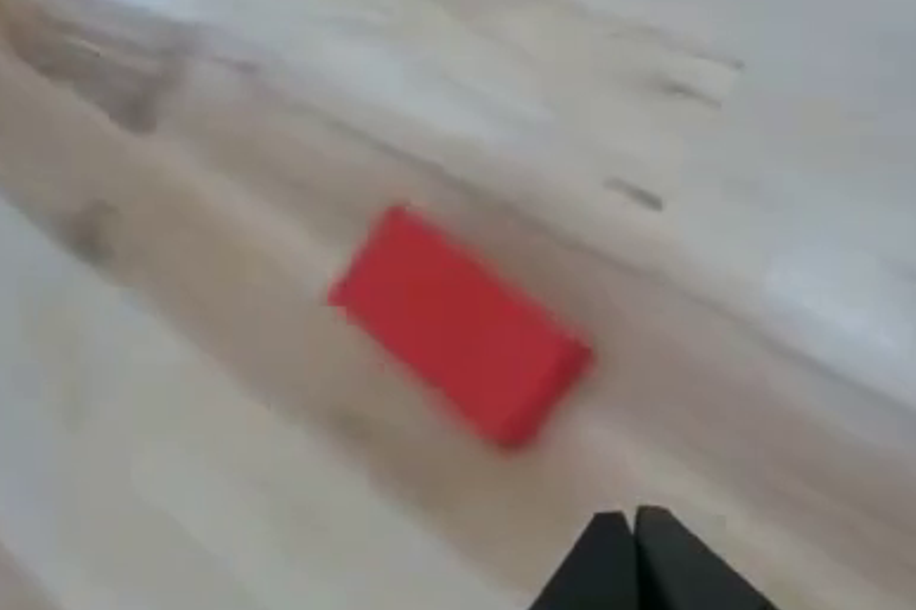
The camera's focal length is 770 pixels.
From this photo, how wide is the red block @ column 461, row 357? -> 3.0cm.
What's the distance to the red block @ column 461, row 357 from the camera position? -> 17.9cm.
